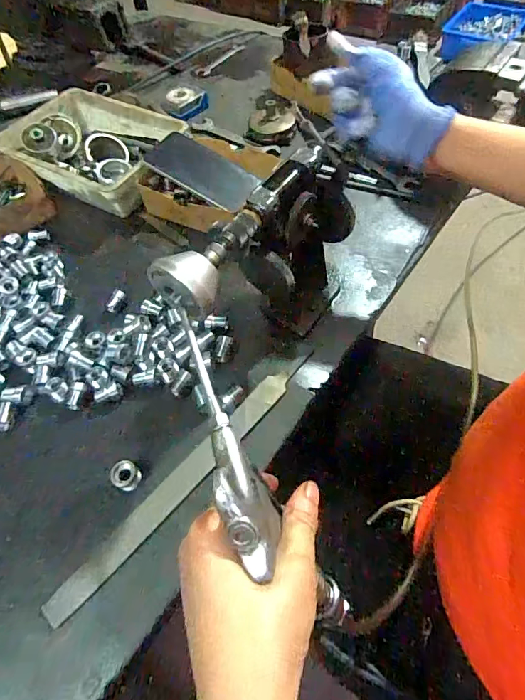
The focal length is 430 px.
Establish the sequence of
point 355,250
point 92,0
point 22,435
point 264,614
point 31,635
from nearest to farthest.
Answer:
1. point 264,614
2. point 31,635
3. point 22,435
4. point 355,250
5. point 92,0

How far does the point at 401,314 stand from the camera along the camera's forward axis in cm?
117.8

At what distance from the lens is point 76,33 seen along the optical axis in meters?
0.793

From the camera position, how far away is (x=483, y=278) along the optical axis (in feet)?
4.088

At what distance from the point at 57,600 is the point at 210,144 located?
1.758ft

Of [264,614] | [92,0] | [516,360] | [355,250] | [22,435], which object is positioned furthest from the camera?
[516,360]

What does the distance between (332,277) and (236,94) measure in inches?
18.67

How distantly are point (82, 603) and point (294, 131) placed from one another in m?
0.640

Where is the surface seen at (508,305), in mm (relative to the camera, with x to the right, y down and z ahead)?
(709, -143, 1214)

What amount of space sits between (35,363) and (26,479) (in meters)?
0.113

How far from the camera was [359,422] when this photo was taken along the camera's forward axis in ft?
1.815

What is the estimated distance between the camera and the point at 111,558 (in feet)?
1.269

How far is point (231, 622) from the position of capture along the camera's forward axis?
0.229 m

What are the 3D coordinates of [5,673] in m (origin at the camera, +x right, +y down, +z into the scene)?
(-0.181, 0.221, 0.356)

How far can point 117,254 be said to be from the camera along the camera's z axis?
0.542 meters

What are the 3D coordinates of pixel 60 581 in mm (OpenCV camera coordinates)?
(-158, 174, 381)

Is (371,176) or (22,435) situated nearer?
(22,435)

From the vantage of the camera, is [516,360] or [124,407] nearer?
[124,407]

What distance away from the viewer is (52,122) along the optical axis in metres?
0.625

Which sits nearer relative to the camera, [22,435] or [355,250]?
[22,435]

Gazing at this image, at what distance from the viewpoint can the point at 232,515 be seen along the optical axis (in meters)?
0.230

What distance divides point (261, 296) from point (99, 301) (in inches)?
7.53

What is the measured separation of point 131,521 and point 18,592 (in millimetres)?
93
